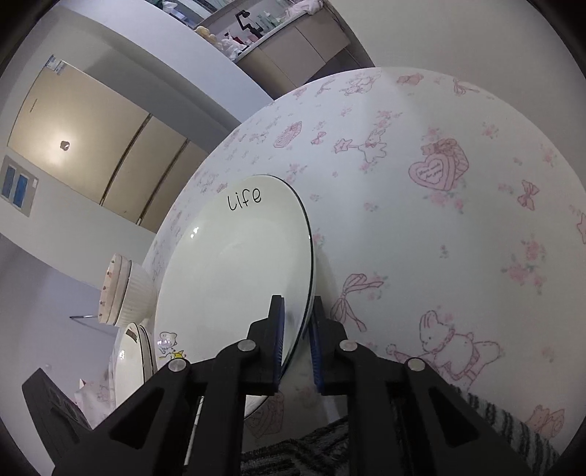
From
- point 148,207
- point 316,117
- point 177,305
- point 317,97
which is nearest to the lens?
point 177,305

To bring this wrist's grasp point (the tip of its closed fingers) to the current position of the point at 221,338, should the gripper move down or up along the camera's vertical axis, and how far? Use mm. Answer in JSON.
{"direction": "down", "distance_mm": 34}

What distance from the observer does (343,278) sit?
0.126 m

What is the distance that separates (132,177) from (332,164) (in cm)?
109.9

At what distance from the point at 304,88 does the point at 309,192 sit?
234 millimetres

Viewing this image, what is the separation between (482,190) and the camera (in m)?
0.087

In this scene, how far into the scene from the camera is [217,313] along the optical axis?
6.70 inches

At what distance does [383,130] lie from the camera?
0.151m

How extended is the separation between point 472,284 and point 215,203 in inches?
8.49

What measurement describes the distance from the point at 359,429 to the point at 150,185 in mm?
1199

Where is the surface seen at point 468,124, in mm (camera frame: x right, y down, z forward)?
(121, -83, 102)

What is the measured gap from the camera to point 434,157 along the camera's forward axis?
11.4 cm

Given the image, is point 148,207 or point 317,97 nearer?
point 317,97

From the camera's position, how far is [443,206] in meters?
0.101

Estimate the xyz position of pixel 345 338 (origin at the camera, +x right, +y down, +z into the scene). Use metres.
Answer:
(0.022, 0.038, 0.085)

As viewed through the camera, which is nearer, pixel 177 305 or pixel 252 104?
pixel 177 305

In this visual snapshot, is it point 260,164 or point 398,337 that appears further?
point 260,164

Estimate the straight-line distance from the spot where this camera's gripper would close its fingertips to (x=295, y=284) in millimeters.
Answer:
14

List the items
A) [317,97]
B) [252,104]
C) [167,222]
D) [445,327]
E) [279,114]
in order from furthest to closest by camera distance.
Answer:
[252,104] → [167,222] → [279,114] → [317,97] → [445,327]

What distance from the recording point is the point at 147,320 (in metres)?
0.308

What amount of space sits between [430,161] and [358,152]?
6.1cm

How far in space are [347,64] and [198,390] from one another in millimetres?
2288

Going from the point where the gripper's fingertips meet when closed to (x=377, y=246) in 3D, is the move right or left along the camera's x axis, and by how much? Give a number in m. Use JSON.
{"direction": "right", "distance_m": 0.046}

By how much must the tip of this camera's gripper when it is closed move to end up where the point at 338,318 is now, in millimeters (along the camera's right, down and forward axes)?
(24, 4, -12)

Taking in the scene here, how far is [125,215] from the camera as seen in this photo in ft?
3.025

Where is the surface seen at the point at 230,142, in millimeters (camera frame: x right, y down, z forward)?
(-118, -195, 385)

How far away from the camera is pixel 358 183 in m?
0.147
